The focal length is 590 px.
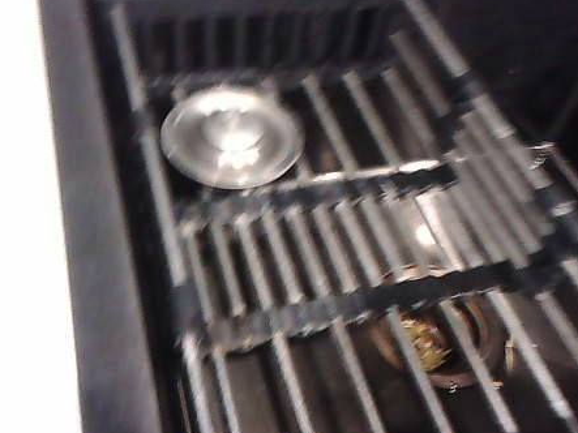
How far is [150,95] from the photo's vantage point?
399mm

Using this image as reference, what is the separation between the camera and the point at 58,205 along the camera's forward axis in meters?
0.255

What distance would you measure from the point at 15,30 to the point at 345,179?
205mm

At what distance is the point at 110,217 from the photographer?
25.1cm

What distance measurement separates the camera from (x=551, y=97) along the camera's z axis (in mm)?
566

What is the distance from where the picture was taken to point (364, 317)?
12.28 inches

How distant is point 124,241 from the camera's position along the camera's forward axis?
0.799 feet

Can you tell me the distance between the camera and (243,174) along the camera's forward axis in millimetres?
353

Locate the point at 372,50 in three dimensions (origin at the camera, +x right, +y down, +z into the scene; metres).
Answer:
(0.061, -0.122, 0.436)

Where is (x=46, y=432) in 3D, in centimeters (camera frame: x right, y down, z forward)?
(-7.9, 7.0, 19.5)

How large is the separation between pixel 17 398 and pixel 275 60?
0.290 m

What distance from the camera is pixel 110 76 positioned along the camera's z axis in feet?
1.109

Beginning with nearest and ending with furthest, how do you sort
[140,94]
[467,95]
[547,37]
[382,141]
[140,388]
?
[140,388] → [140,94] → [467,95] → [382,141] → [547,37]

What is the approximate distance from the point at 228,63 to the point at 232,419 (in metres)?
0.245

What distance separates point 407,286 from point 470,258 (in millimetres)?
48

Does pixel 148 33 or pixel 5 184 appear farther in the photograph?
pixel 148 33

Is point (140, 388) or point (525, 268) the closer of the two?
point (140, 388)

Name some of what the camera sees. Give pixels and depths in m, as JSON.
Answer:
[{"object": "dark rack", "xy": [373, 264], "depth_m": 0.343}, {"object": "round metal strainer", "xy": [231, 138], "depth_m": 0.362}]
